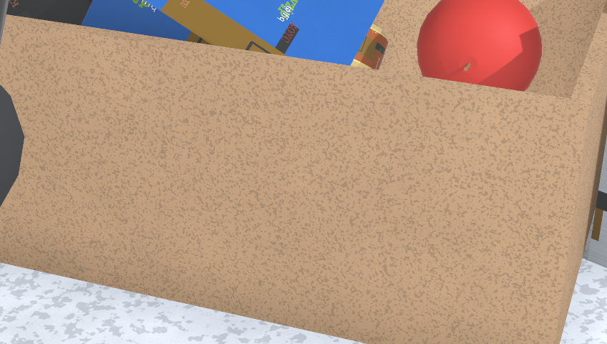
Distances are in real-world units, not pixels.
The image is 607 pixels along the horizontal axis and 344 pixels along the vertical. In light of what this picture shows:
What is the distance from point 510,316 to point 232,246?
0.547ft

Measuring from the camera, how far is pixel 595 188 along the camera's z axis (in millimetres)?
787

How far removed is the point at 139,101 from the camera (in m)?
0.660

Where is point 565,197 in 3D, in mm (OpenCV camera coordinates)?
(136, 13, 596)

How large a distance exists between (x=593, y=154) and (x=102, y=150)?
0.964 feet

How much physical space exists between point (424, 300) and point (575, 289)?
0.134 meters

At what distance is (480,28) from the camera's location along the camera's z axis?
0.745 metres

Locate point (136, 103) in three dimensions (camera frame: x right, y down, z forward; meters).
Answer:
(-0.096, -0.039, 0.661)

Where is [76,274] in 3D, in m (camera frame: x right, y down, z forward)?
(-0.145, 0.066, 0.734)

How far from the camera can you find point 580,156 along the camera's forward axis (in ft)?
1.913

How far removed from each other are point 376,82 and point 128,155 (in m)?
0.165

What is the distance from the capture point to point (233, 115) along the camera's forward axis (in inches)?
25.28

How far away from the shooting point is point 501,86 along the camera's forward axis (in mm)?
756

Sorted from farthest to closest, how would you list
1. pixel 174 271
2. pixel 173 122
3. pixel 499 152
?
pixel 174 271 → pixel 173 122 → pixel 499 152

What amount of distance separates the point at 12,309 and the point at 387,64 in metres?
0.367

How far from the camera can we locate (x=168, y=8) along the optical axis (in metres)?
0.655

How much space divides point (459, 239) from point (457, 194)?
28 millimetres

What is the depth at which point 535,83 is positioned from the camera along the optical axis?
2.895ft

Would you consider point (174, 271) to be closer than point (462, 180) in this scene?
No

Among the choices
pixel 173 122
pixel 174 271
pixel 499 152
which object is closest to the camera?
pixel 499 152

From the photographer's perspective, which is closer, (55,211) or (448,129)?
(448,129)

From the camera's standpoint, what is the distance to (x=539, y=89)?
2.899ft

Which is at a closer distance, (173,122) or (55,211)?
(173,122)
